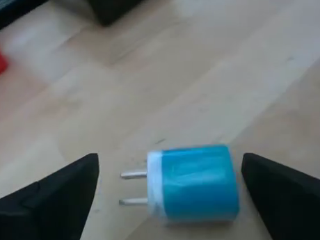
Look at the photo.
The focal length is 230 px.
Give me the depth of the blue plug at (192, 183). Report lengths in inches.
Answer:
3.5in
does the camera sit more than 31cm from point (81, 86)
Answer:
no
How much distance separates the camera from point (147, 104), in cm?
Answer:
15.5cm
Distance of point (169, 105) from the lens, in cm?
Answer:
15.1cm
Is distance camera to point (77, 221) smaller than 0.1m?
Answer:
yes
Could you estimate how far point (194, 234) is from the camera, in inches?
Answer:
4.1in
